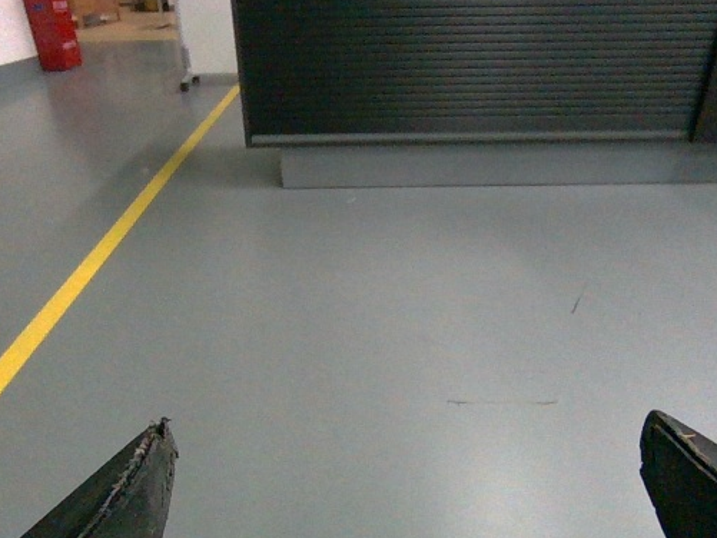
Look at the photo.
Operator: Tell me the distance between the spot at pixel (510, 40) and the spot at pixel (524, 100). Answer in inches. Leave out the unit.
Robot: 6.7
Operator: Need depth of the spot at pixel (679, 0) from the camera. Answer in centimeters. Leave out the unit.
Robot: 158.0
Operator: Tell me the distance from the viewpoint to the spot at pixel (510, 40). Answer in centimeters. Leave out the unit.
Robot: 161.6
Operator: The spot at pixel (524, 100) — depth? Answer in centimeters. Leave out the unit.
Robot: 168.8
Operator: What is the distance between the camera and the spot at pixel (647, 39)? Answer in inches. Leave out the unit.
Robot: 63.8
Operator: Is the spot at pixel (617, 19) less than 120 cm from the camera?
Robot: nope
